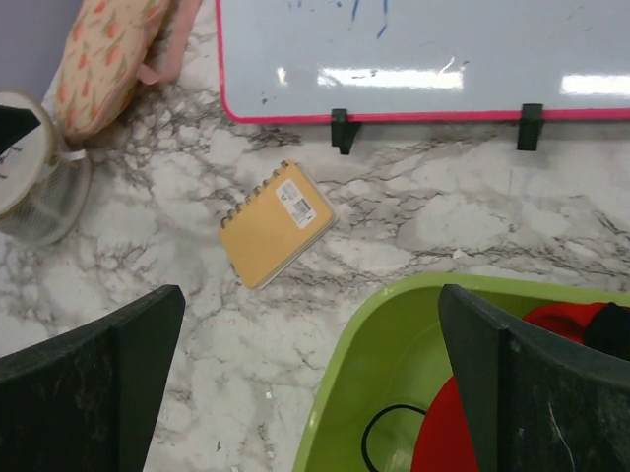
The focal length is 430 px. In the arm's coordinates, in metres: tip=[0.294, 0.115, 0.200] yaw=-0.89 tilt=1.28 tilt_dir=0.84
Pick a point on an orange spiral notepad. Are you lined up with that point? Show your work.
Orange spiral notepad: at (280, 220)
Where the gripper would land if lowered vertically: (437, 345)
Error right in the picture ≈ -0.128 m
Error up in the picture ≈ 0.118 m
Picture right, in the arm's axes = (cos(yaw), sin(yaw)) = (cos(-0.89), sin(-0.89)) = (0.629, -0.777)
Picture up, in the arm's axes = (-sin(yaw), cos(yaw)) = (0.777, 0.629)
Move = error right * picture right + error up * picture up = -0.128 * (0.629, -0.777) + 0.118 * (0.777, 0.629) = (0.011, 0.174) m
Goal = tip + move = (0.294, 0.115) + (0.011, 0.174) = (0.305, 0.289) m
Length of the move = sqrt(0.011^2 + 0.174^2) = 0.174 m
Lined up (within 0.02 m)? 0.174 >= 0.02, so no
